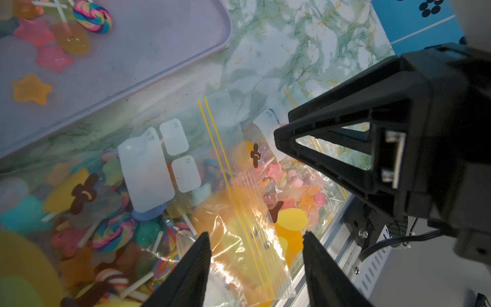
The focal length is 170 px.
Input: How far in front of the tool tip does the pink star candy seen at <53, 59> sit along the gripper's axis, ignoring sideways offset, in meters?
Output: 0.097 meters
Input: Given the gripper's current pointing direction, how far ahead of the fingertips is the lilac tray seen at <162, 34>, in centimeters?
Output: 15.3 centimeters
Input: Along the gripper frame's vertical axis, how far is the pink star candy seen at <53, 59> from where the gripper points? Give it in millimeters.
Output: up: 82 millimeters
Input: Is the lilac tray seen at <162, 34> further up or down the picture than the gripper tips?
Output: up
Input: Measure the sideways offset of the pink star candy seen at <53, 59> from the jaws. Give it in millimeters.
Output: left: 169 millimeters
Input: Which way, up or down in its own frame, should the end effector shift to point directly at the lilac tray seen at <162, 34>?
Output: up
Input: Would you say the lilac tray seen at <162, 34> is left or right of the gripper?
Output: left
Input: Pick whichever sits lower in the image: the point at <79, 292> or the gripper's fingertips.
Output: the point at <79, 292>
